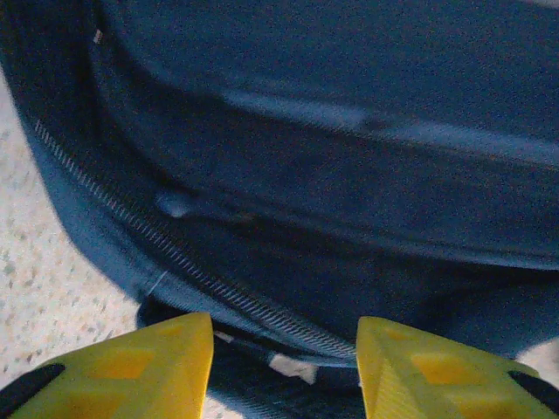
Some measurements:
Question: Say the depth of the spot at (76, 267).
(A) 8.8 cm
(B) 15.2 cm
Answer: B

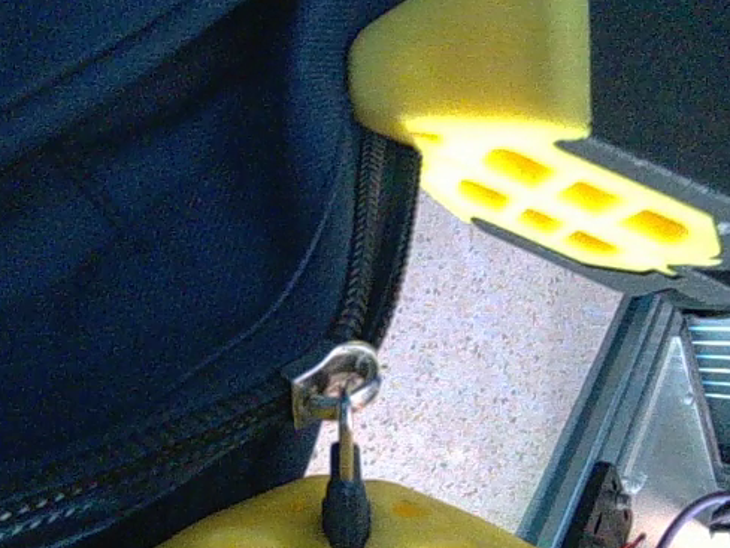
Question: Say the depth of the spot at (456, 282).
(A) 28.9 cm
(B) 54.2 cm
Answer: A

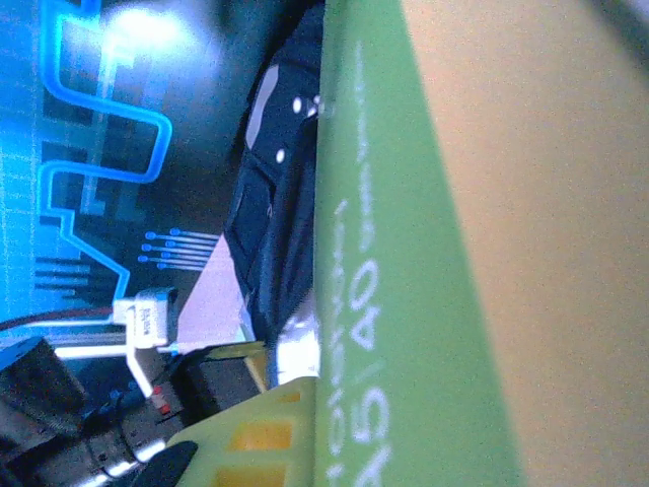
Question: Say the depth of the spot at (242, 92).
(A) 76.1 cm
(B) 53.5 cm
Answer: B

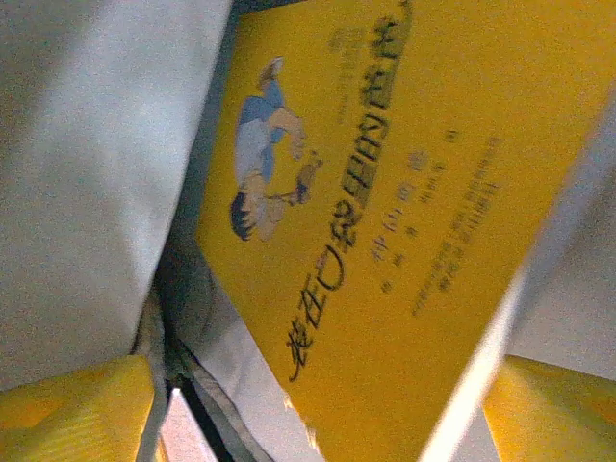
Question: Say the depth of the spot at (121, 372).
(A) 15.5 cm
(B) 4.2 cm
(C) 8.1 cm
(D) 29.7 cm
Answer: C

